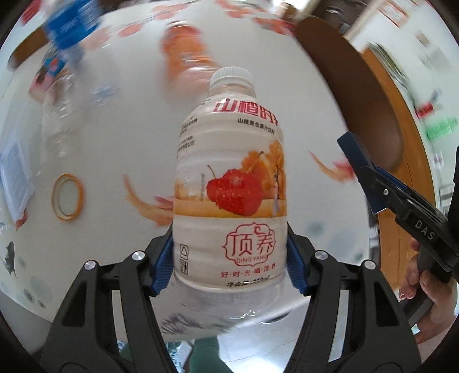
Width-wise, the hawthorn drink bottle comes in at 58 millimeters.
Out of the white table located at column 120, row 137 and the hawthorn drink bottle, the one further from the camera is the white table.
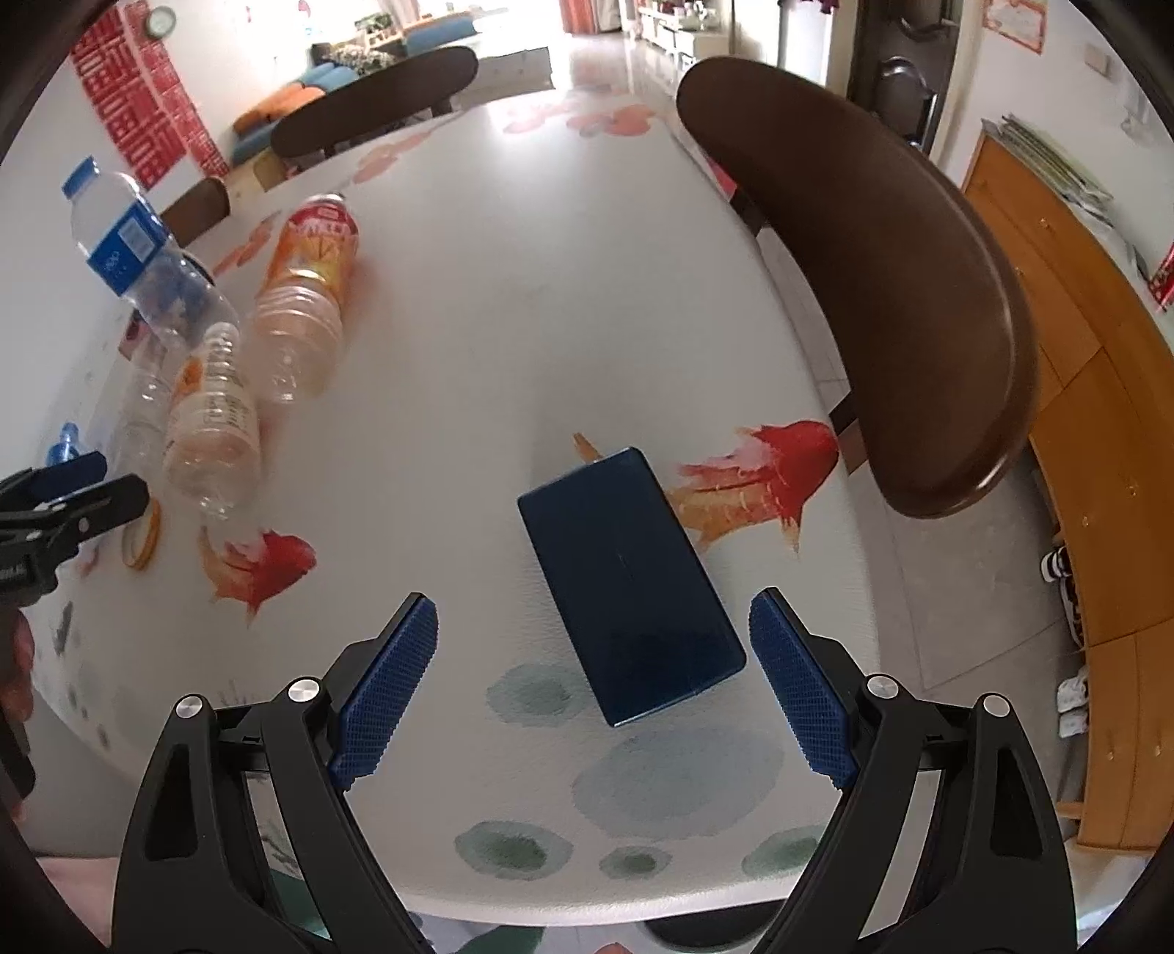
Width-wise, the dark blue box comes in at 52 millimeters.
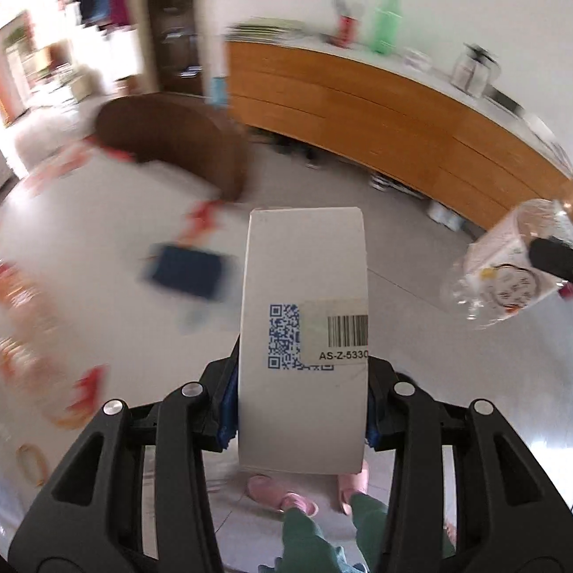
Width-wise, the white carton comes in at 41 millimeters.
